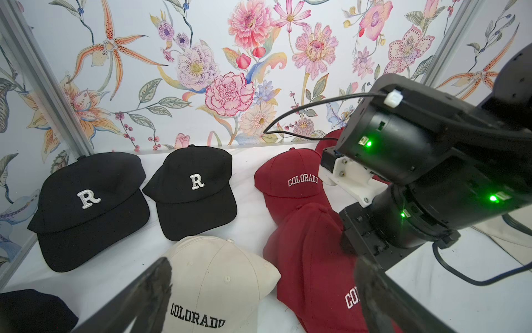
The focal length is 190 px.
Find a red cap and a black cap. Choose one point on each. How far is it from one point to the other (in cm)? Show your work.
Red cap: pixel (289, 183), depth ≈ 44.7 cm
Black cap: pixel (93, 208), depth ≈ 36.3 cm
Gap in the image plane ≈ 39.5 cm
Depth gap = 44.7 - 36.3 = 8.4 cm
Straight-line distance = sqrt(gap in the image plane^2 + depth gap^2) = sqrt(39.5^2 + 8.4^2) = 40.4 cm
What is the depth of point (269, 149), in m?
0.655
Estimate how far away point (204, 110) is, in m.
0.599
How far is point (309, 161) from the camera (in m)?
0.460
